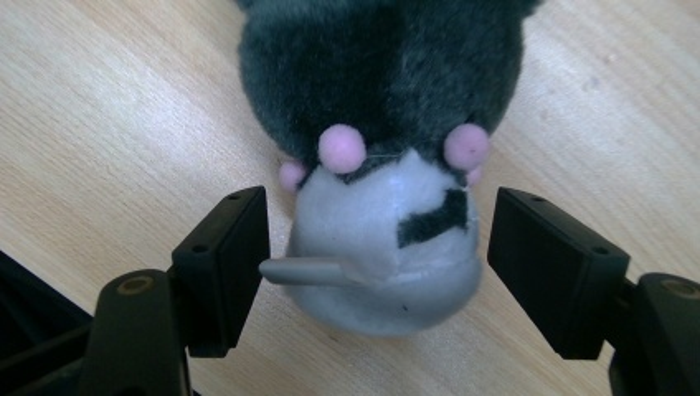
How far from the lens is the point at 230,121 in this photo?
12.4cm

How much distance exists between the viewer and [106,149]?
127mm

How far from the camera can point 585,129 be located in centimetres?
12.1

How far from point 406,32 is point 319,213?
0.137 feet

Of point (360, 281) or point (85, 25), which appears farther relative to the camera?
point (85, 25)

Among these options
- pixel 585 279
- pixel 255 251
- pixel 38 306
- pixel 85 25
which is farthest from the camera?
pixel 38 306

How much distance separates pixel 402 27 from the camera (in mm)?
74

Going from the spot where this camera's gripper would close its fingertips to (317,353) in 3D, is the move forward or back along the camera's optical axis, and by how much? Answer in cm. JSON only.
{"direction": "forward", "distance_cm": 2.5}

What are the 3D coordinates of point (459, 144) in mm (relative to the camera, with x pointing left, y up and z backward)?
(-24, 12, -79)

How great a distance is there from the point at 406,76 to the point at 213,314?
62mm

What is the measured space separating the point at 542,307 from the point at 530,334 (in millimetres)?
67

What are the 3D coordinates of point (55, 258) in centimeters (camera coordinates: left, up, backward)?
(11.1, -2.3, -13.4)

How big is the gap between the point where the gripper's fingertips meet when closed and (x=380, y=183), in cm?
3.6

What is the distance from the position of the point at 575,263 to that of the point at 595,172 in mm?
73

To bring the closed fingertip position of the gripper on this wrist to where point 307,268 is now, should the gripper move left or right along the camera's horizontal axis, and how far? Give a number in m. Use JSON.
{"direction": "left", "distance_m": 0.017}

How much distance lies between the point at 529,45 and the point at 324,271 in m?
0.103

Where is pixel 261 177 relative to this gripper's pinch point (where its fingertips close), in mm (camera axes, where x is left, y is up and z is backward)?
(40, 14, -15)

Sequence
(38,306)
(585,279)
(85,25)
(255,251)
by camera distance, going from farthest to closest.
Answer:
(38,306), (85,25), (255,251), (585,279)

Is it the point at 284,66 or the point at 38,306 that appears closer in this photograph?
the point at 284,66

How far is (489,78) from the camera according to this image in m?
0.080

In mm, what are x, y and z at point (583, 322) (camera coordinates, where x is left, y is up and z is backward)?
(-45, -24, -69)

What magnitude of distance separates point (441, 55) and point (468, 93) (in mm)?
10

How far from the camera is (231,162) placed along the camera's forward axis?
0.415ft

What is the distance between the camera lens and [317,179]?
7.0 centimetres

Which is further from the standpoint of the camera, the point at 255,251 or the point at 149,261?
the point at 149,261

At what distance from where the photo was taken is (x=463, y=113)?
80mm

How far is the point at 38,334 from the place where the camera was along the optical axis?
0.176 m
